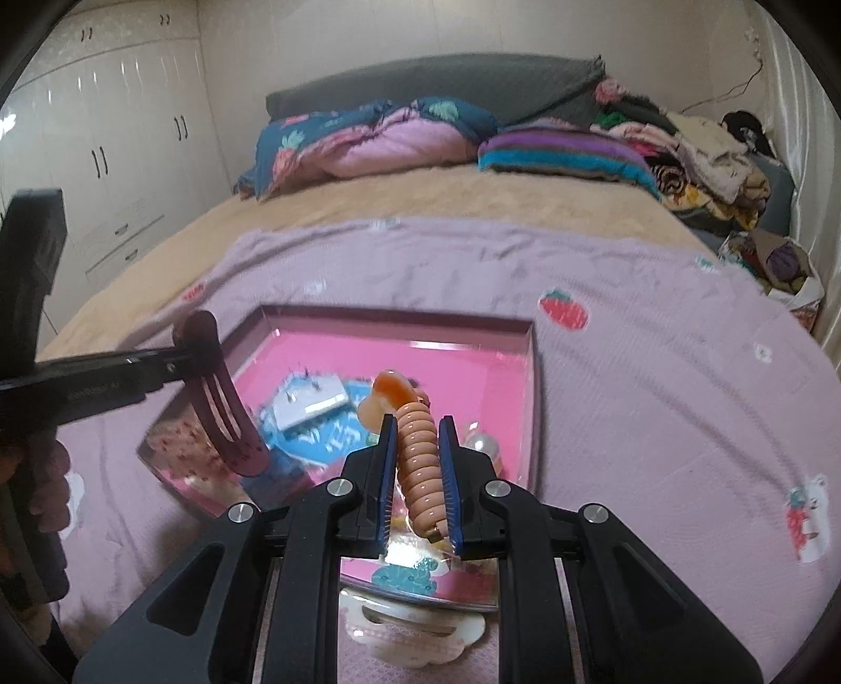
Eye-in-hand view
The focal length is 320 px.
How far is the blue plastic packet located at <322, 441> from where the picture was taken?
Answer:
The depth is 235 mm.
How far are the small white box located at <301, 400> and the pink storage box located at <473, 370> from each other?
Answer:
Roughly 149 mm in a straight line.
